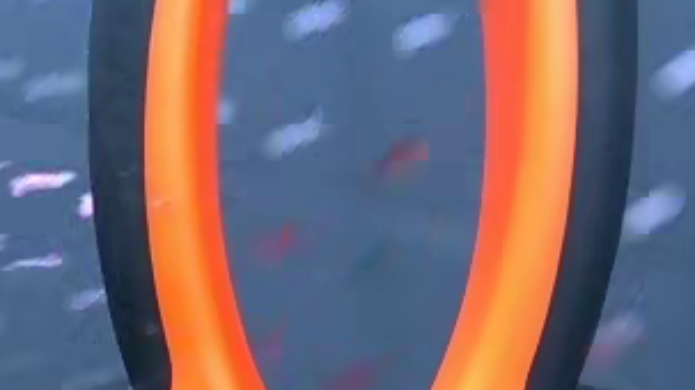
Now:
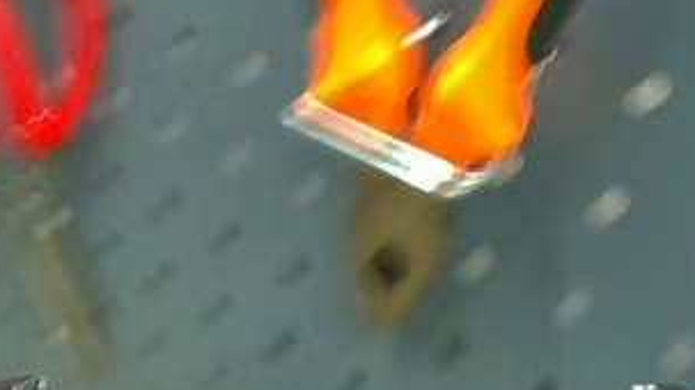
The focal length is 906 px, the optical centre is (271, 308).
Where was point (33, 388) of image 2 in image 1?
on the gripper
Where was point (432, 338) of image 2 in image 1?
out of view
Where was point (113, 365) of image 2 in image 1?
out of view
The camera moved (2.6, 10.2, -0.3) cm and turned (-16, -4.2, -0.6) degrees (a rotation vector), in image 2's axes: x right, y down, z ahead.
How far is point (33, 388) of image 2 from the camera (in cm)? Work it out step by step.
In image 1: it moves with the camera, so can't triangulate
Estimated depth ≈ 10.2 cm
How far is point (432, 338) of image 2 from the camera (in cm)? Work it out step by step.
In image 1: out of view, so can't triangulate
Estimated depth ≈ 23.2 cm
